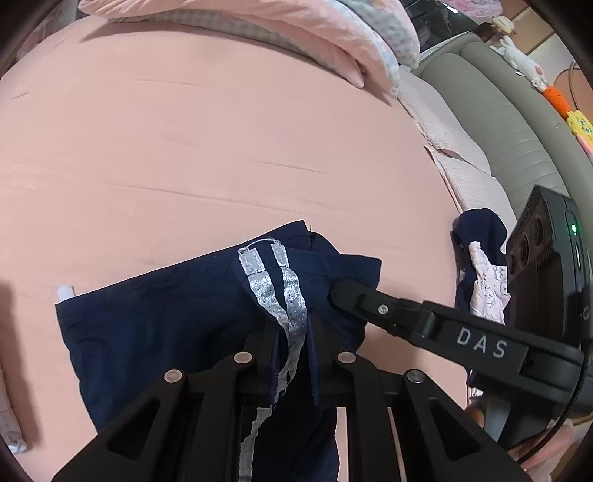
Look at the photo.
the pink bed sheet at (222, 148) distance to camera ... 22.0 centimetres
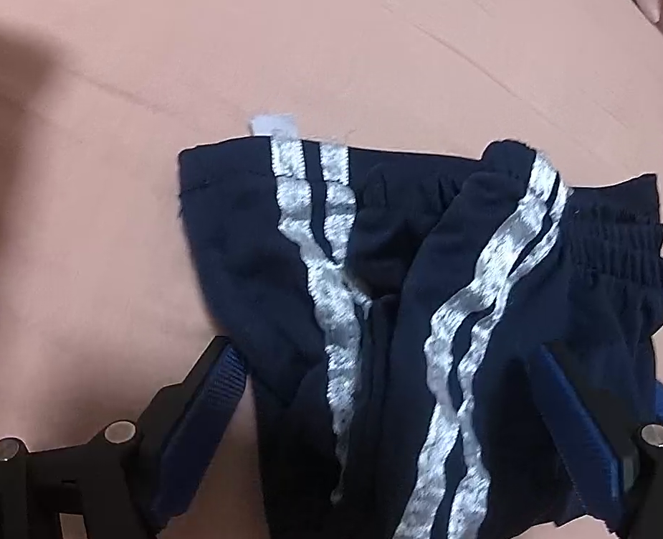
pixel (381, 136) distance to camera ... 15.4 centimetres
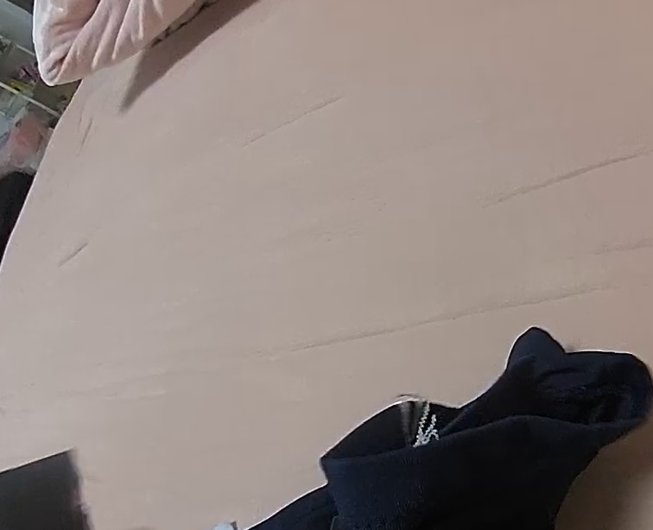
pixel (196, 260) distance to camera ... 40.3 centimetres
